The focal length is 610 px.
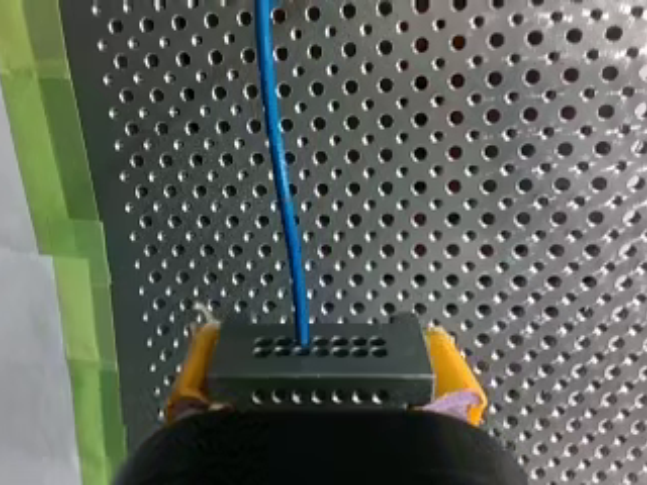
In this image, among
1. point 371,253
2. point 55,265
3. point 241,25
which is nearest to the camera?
point 241,25

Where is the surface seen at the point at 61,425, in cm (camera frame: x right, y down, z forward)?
(-20.7, 14.5, 47.6)

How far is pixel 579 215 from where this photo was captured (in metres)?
0.361

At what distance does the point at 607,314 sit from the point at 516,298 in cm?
5.5

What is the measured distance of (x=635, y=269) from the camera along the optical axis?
0.367 metres

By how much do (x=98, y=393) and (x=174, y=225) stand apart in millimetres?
153

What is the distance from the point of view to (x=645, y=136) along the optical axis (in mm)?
343

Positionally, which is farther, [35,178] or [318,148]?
[35,178]

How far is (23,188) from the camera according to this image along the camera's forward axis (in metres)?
0.412

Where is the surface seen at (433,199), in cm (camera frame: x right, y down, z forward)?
(6.7, -2.6, 37.1)

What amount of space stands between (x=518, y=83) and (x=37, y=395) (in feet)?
1.353

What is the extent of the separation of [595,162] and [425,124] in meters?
0.098

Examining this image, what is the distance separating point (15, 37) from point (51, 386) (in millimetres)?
255

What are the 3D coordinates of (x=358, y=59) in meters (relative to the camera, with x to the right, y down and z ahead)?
(0.020, -0.105, 0.352)

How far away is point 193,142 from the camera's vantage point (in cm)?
38.3

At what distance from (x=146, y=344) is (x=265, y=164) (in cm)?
16.3

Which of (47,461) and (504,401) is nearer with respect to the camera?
(504,401)

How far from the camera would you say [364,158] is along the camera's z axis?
0.370 meters

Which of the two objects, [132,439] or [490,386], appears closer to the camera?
[490,386]

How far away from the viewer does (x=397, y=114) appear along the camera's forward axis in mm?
359

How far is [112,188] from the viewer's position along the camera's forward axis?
0.402m

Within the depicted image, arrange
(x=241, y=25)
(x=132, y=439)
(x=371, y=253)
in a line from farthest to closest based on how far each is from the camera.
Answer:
(x=132, y=439)
(x=371, y=253)
(x=241, y=25)

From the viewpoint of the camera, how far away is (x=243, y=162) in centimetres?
38.2
